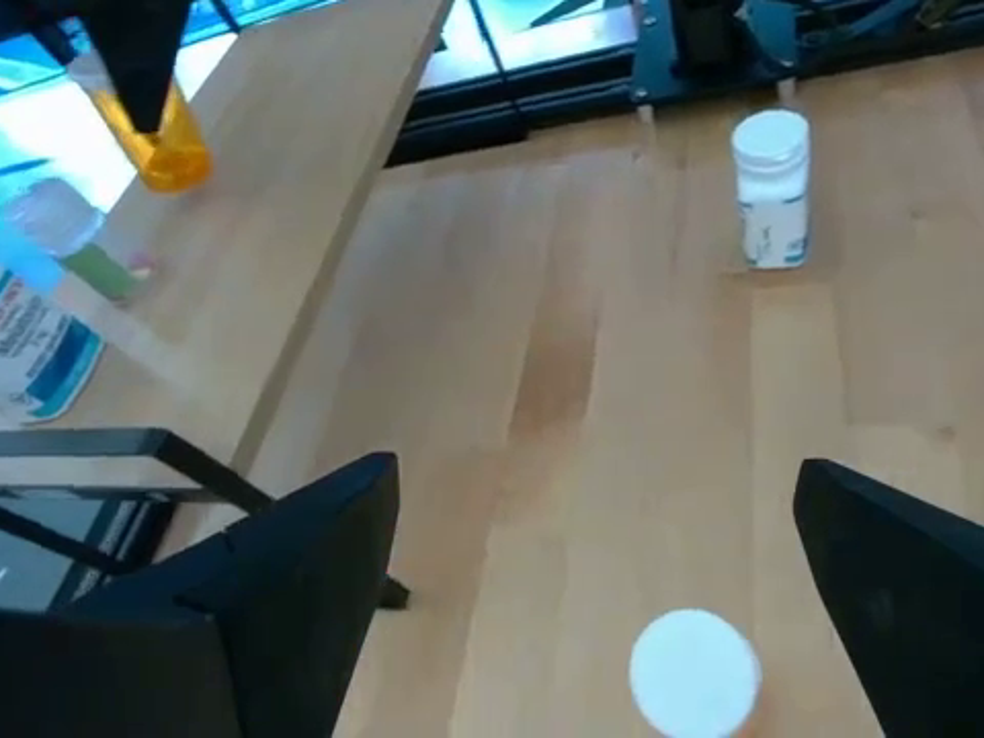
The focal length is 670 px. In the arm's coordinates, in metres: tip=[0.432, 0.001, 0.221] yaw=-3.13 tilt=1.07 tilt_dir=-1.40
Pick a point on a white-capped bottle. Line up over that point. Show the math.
White-capped bottle: at (698, 671)
Spot straight below the gripper: (709, 720)
Offset right in the picture ≈ -0.001 m
Offset up in the picture ≈ 0.016 m
Picture right, in the arm's axes = (cos(yaw), sin(yaw)) = (cos(-3.13), sin(-3.13)) = (-1.000, -0.012)
Picture up, in the arm's axes = (-sin(yaw), cos(yaw)) = (0.012, -1.000)
Move = offset right · picture right + offset up · picture up = -0.001 · (-1.000, -0.012) + 0.016 · (0.012, -1.000) = (0.001, -0.016) m
Goal = tip + move = (0.432, 0.001) + (0.001, -0.016) = (0.433, -0.015) m
Distance to move = √(0.001² + (-0.016)²) = 0.016 m
Lined up already (within 0.02 m)? 0.016 < 0.02, so yes
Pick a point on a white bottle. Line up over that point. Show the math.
White bottle: at (771, 189)
Spot straight below the gripper: (709, 720)
Offset right in the picture ≈ 0.079 m
Offset up in the picture ≈ 0.258 m
Picture right, in the arm's axes = (cos(yaw), sin(yaw)) = (cos(-3.13), sin(-3.13)) = (-1.000, -0.012)
Picture up, in the arm's axes = (-sin(yaw), cos(yaw)) = (0.012, -1.000)
Move = offset right · picture right + offset up · picture up = 0.079 · (-1.000, -0.012) + 0.258 · (0.012, -1.000) = (-0.076, -0.259) m
Goal = tip + move = (0.432, 0.001) + (-0.076, -0.259) = (0.356, -0.258) m
Distance to move = √((-0.076)² + (-0.259)²) = 0.270 m
Lined up already (within 0.02 m)? 0.270 ≥ 0.02, so no
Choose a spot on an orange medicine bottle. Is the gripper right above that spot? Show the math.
Orange medicine bottle: at (171, 142)
Spot straight below the gripper: (709, 720)
Offset right in the picture ≈ -0.228 m
Offset up in the picture ≈ 0.273 m
Picture right, in the arm's axes = (cos(yaw), sin(yaw)) = (cos(-3.13), sin(-3.13)) = (-1.000, -0.012)
Picture up, in the arm's axes = (-sin(yaw), cos(yaw)) = (0.012, -1.000)
Move = offset right · picture right + offset up · picture up = -0.228 · (-1.000, -0.012) + 0.273 · (0.012, -1.000) = (0.231, -0.270) m
Goal = tip + move = (0.432, 0.001) + (0.231, -0.270) = (0.663, -0.269) m
Distance to move = √(0.231² + (-0.270)²) = 0.355 m
Lined up (within 0.02 m)? 0.355 ≥ 0.02, so no
